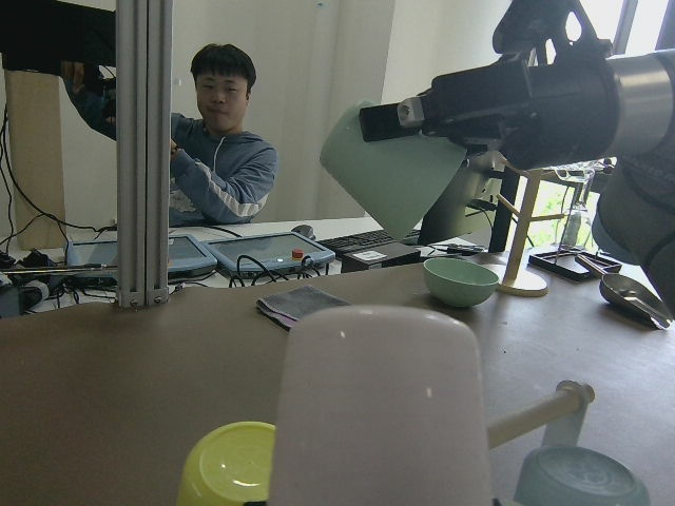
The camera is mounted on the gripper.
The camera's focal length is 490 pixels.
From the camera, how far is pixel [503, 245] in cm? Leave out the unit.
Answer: 125.4
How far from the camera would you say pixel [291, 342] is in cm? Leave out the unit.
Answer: 12.5
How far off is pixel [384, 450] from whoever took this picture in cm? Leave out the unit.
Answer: 10.5
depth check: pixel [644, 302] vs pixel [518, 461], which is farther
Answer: pixel [644, 302]
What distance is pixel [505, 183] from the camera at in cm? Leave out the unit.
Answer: 120.8
